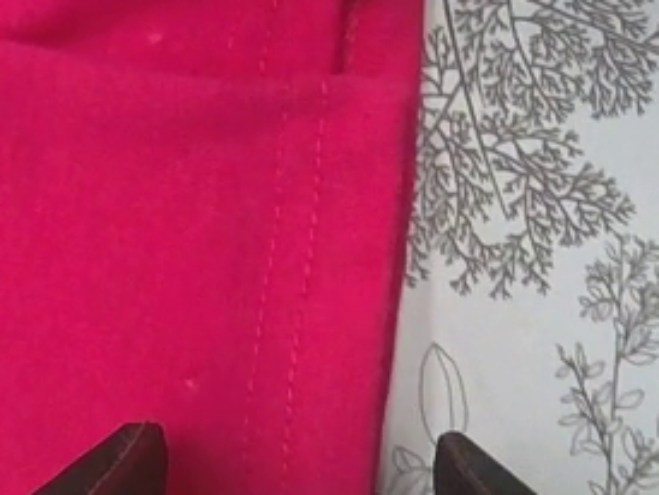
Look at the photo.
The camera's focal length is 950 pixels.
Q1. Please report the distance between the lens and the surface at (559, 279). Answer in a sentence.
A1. The distance from the camera to the surface at (559, 279) is 17.3 centimeters.

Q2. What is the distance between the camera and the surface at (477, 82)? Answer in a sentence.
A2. The camera is separated from the surface at (477, 82) by 17.6 centimeters.

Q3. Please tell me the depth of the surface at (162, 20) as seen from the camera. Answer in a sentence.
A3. The range from the camera to the surface at (162, 20) is 17.5 centimeters.

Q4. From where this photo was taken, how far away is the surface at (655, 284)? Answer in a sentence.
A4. Relative to the camera, the surface at (655, 284) sits at a depth of 17.3 centimeters.

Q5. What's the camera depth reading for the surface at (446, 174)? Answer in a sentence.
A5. Seen from the camera, the surface at (446, 174) lies at a depth of 17.5 centimeters.

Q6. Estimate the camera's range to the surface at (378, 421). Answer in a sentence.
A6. The distance between the lens and the surface at (378, 421) is 16.9 centimeters.

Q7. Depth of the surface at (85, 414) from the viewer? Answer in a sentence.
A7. The depth of the surface at (85, 414) is 16.7 centimeters.

